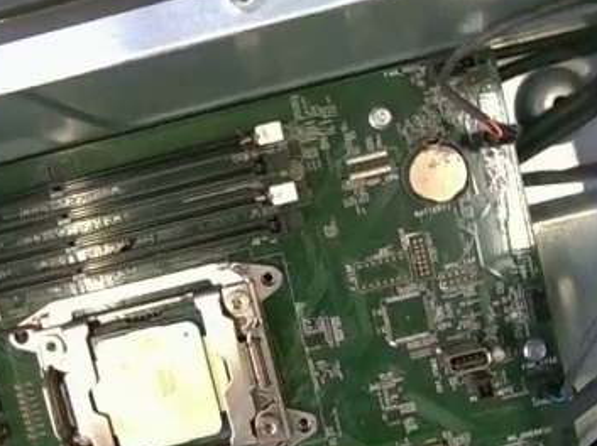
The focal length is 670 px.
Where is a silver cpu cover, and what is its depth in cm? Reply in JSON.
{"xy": [163, 389], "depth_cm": 24.0}
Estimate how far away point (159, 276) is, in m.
0.243
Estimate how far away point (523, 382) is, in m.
0.243
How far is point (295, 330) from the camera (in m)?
0.245
